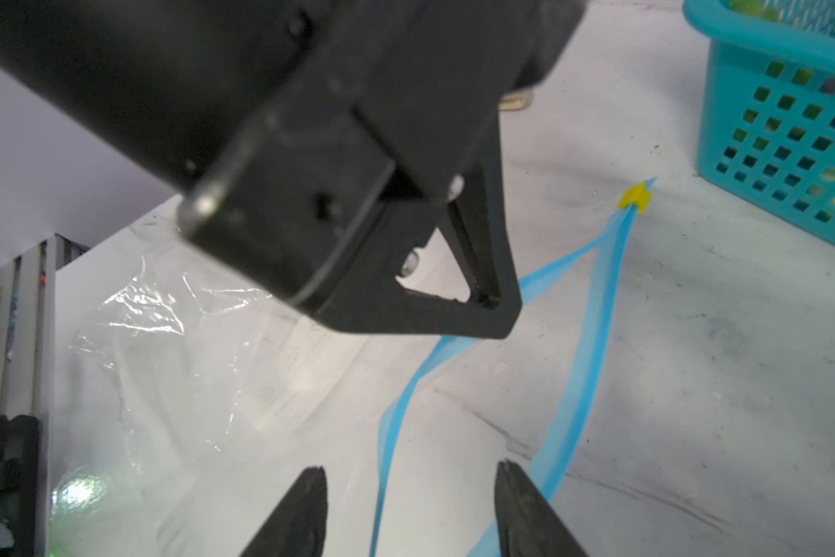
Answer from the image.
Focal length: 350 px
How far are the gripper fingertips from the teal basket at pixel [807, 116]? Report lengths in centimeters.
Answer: 23.7 cm
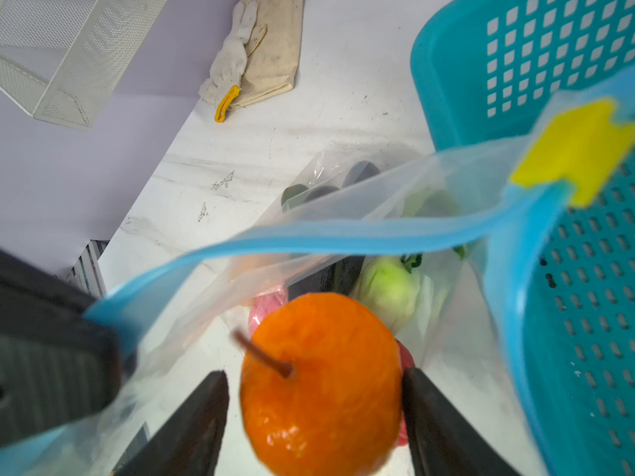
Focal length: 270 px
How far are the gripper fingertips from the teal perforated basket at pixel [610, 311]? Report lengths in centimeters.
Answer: 21.6 cm
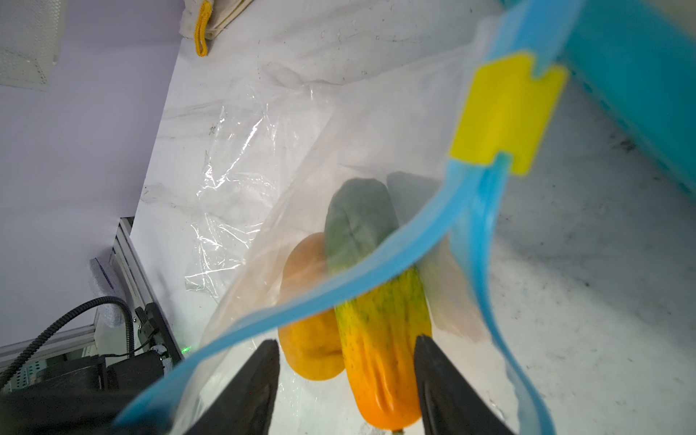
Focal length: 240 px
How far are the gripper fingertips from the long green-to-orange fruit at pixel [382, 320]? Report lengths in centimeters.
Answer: 3.0 cm
